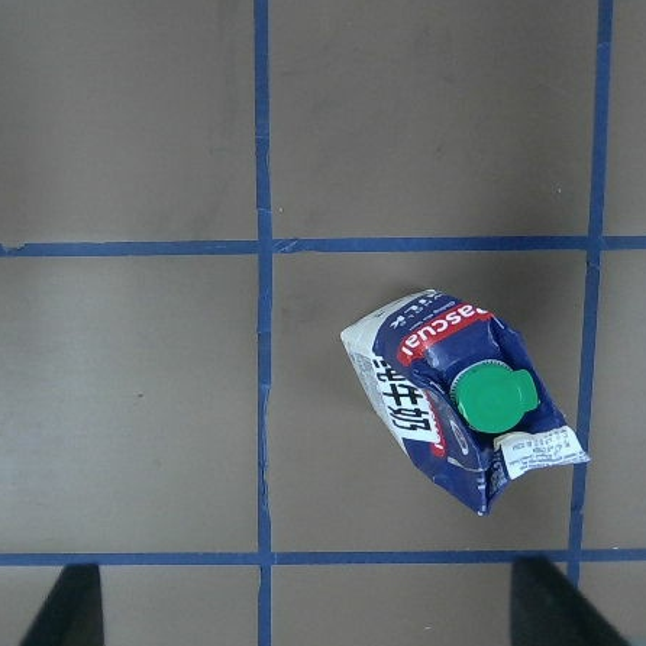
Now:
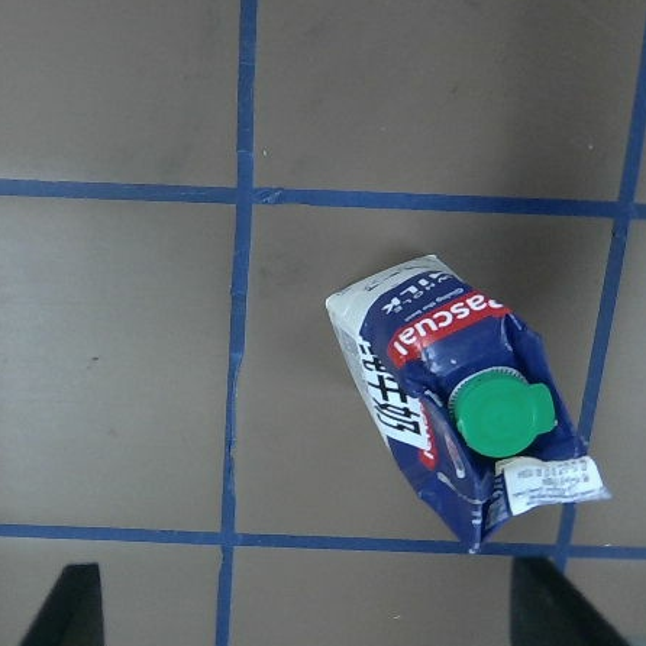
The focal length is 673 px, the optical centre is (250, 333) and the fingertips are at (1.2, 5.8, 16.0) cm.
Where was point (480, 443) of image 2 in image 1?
[478, 421]
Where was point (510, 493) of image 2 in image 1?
[507, 462]
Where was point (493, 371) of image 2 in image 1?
[484, 363]
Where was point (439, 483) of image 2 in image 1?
[449, 465]
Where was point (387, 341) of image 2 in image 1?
[396, 348]
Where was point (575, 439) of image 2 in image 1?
[555, 412]
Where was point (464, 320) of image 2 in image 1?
[457, 325]
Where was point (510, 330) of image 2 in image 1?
[495, 330]
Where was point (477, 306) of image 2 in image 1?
[467, 313]
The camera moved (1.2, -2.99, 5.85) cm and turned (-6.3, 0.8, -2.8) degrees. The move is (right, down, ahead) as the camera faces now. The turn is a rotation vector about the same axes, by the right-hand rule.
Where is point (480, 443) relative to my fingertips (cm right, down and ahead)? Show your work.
Same point in image 1: (478, 421)
Lens distortion: small
Without the rotation = (478, 421) rotated by (6.3, -0.8, 2.8) degrees = (463, 357)
Shift in y = 357 - 443 = -86 px
Pixels from centre = 357 - 333 = 24 px
Depth = (focal length * move down - pixels from centre * move ahead) / shift = (673 * (-2.99) - 24 * 5.85) / (-86) = (-2012.27 - 140.4) / (-86) = -2152.67 / (-86) = 25.0 cm
Right of the camera = (x - centre x) * depth / focal length = (480 - 250) * 25.0 / 673 = 8.5 cm
Down from the camera = (y - centre y) * depth / focal length = (443 - 333) * 25.0 / 673 = 4.1 cm
From the fingertips = (right, down, depth) - fingertips = (8.5, 4.1, 25.0) - (1.2, 5.8, 16.0) = (7.3, -1.7, 9.0) cm
If I closed now, would that point be between the fingertips? no
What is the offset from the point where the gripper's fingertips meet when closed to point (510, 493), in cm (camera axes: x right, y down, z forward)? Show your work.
Same point in image 1: (507, 462)
Lens distortion: small
Without the rotation = (507, 462) rotated by (6.3, -0.8, 2.8) degrees = (488, 398)
Shift in y = 398 - 493 = -95 px
Pixels from centre = 398 - 333 = 65 px
Depth = (focal length * move down - pixels from centre * move ahead) / shift = (673 * (-2.99) - 65 * 5.85) / (-95) = (-2012.27 - 380.25) / (-95) = -2392.52 / (-95) = 25.2 cm
Right of the camera = (x - centre x) * depth / focal length = (510 - 250) * 25.2 / 673 = 9.7 cm
Down from the camera = (y - centre y) * depth / focal length = (493 - 333) * 25.2 / 673 = 6.0 cm
From the fingertips = (right, down, depth) - fingertips = (9.7, 6.0, 25.2) - (1.2, 5.8, 16.0) = (8.5, 0.2, 9.2) cm
If I closed now, would that point be between the fingertips? no
